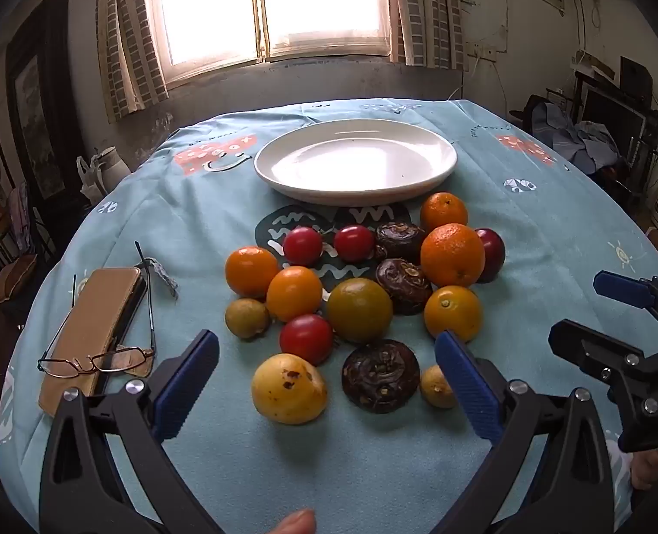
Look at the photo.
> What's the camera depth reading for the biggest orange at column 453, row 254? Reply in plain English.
Around 0.153 m.
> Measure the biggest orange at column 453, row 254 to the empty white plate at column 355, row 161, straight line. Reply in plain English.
They're about 0.227 m apart.
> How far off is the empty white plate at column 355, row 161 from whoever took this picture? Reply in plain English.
Roughly 0.332 m from the viewpoint.
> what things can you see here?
there's a plate, lots of round fruits, some dark wrinkled ones, a pair of glasses, a phone in a case, a tablecloth, a window with curtains and some gripper jaws.
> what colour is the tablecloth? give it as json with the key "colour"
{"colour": "light blue"}
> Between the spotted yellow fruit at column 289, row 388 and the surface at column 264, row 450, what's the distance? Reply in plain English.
That's roughly 0.046 m.
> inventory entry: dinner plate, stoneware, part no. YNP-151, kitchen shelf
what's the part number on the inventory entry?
the part number is YNP-151.
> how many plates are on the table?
just one
